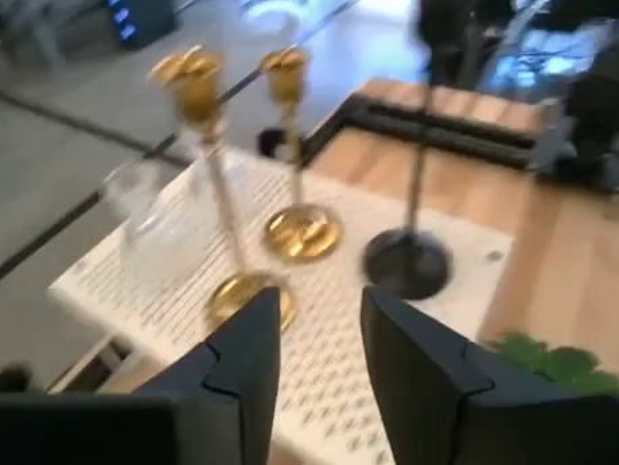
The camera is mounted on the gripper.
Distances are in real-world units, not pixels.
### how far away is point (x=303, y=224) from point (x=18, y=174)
2.493 m

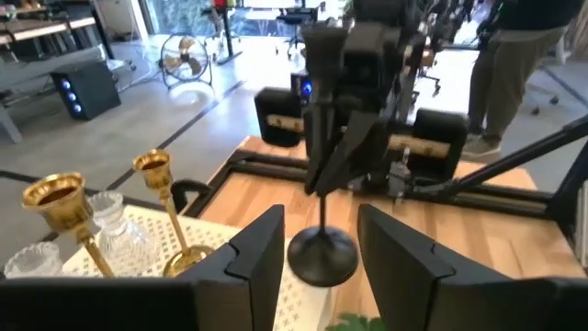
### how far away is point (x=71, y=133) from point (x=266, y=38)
2.919 m

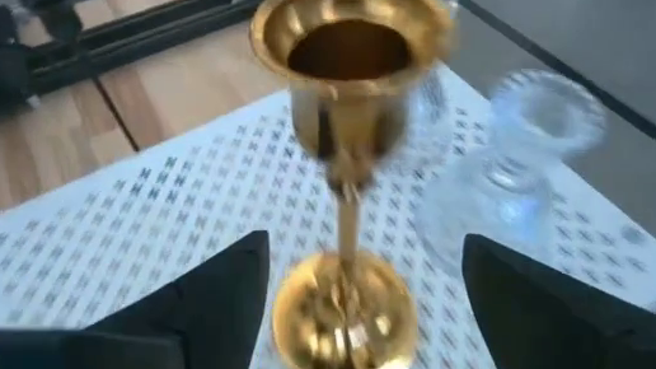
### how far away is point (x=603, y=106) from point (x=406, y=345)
1.879 m

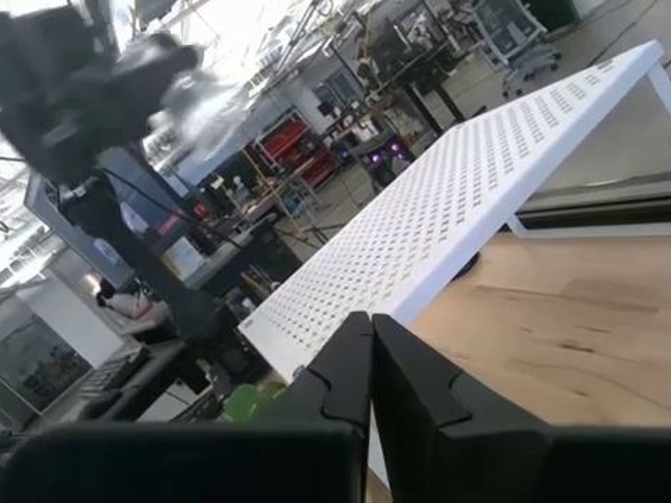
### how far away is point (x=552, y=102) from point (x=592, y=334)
0.176 m

